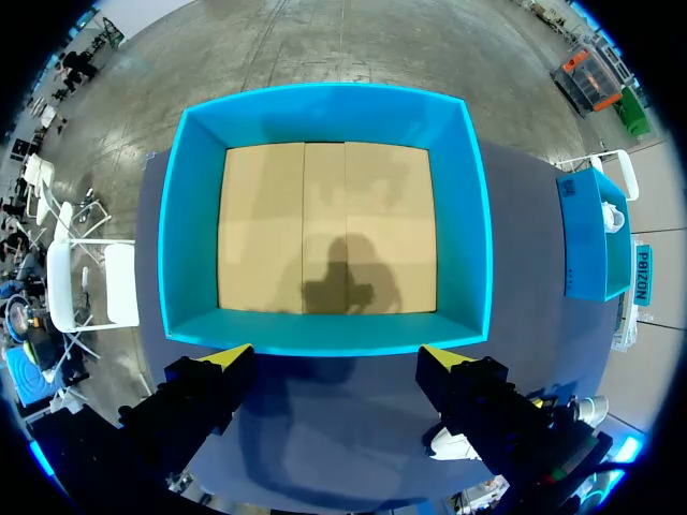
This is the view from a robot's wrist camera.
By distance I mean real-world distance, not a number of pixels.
distance from the spot at pixel [289, 369] to the spot at pixel [393, 82] is roughly 1569 mm
The spot at pixel [402, 324] lies at roughly 279 mm from the camera.
Of the spot at pixel [267, 241] and the spot at pixel [408, 97], the one with the larger depth is the spot at pixel [267, 241].
Seen from the camera, the spot at pixel [352, 412] lies at a depth of 343 mm.
Relative to the camera, the spot at pixel [289, 369] sits at a depth of 341 mm.
